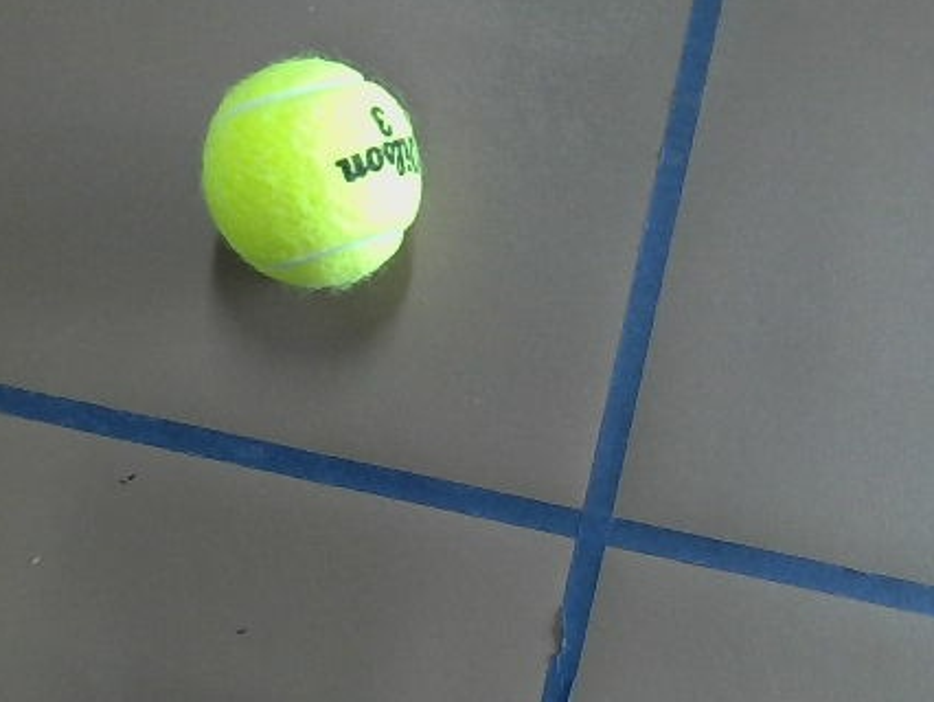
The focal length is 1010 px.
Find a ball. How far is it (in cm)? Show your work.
Location: (312, 172)
Opposite edges: (211, 122), (411, 222)
Size in the image = sqrt((411 - 211)**2 + (222 - 122)**2) = 224 px
Actual size ~ 6.6 cm
Distance from the camera = focal length * actual size / size in the image = 1010 * 6.6 / 224 = 29.8 cm
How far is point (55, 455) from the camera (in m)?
0.350
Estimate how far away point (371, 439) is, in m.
0.349
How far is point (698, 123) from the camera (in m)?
0.353
